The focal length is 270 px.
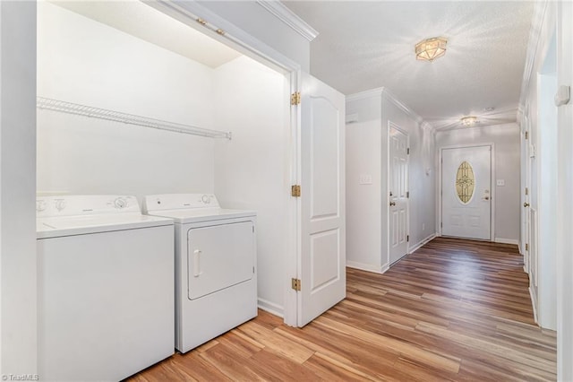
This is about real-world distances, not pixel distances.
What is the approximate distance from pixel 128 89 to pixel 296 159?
5.12 ft

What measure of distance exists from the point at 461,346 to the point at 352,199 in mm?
2165

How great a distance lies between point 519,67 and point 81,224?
4.18m

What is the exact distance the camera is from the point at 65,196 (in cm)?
176

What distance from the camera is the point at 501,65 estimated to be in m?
2.85

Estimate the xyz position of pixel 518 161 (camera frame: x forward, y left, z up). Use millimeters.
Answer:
(5156, -4447, 557)

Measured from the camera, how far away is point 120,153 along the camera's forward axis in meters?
2.21

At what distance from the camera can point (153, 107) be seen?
2.45m

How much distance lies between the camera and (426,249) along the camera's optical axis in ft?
15.6

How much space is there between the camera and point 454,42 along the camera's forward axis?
2.40 metres

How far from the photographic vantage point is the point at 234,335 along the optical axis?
2.01 m

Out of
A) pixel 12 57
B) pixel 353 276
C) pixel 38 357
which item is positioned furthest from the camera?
pixel 353 276

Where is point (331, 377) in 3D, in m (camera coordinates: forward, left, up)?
(1.56, -0.26, -1.08)

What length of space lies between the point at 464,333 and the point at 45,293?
266 centimetres

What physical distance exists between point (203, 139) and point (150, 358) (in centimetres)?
195

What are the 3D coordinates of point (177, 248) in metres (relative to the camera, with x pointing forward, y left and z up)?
(1.81, 0.73, -0.39)

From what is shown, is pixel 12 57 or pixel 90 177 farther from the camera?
pixel 90 177

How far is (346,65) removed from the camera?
2.88 meters

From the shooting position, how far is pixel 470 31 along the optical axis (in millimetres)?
2230

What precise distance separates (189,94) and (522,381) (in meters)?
3.32

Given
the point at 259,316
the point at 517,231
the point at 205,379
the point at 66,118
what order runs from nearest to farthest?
the point at 205,379 < the point at 66,118 < the point at 259,316 < the point at 517,231

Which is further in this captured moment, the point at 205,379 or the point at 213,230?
the point at 213,230
